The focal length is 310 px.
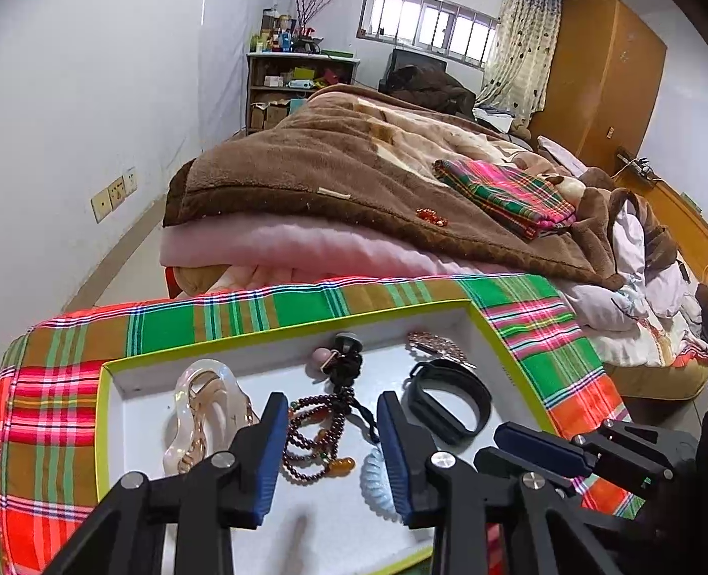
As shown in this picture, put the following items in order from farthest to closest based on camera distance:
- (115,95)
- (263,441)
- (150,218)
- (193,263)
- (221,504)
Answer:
(150,218), (115,95), (193,263), (263,441), (221,504)

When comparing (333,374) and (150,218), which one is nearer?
(333,374)

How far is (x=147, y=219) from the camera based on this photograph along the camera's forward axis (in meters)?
1.03

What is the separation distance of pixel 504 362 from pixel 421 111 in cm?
157.8

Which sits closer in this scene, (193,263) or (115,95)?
(193,263)

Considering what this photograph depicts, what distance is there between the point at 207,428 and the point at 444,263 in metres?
0.35

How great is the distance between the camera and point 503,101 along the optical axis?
199.0 cm

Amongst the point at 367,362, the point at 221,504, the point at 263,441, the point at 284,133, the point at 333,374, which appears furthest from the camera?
the point at 284,133

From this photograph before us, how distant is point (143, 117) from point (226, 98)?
809mm

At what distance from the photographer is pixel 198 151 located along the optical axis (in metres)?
1.35

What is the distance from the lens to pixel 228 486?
0.06m

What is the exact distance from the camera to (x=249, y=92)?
1.73m

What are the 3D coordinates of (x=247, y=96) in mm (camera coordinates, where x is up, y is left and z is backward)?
(1329, 687, -1748)

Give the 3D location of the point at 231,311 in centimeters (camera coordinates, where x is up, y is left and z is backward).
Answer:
(-1.8, 9.6, -22.9)

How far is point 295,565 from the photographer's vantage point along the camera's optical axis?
113 millimetres

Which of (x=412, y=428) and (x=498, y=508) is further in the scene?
(x=412, y=428)

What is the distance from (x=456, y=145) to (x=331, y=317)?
91.2 cm

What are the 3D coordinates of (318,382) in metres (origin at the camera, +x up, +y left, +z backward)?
(-0.063, 0.024, -0.202)

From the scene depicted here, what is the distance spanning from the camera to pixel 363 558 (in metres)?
0.12

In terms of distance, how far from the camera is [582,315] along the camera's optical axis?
18.44 inches

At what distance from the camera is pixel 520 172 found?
2.750 ft

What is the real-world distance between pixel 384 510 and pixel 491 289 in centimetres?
25.2

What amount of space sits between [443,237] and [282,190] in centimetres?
22.2
